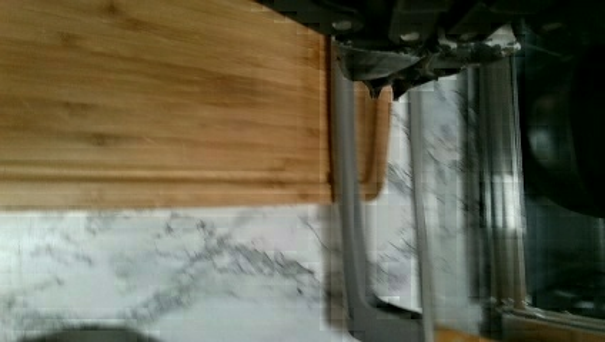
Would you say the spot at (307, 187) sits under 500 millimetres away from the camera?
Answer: Yes
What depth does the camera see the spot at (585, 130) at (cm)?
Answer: Estimated at 37.8 centimetres.
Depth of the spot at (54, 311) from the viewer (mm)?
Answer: Around 233 millimetres.
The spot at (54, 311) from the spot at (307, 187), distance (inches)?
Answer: That's roughly 6.6 inches.
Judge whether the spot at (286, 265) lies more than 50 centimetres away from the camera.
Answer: No
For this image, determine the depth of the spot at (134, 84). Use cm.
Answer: I'd say 25.0 centimetres.
